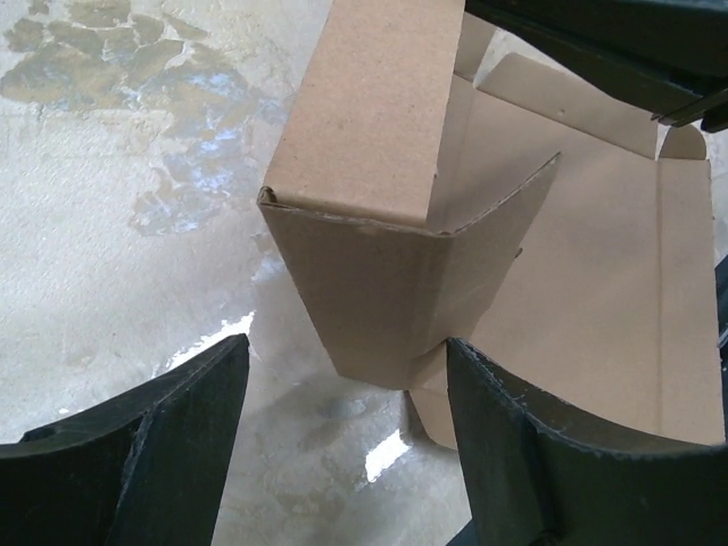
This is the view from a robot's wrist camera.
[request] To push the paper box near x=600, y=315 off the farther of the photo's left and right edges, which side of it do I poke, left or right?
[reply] right
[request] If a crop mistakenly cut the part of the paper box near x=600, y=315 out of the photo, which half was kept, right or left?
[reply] left
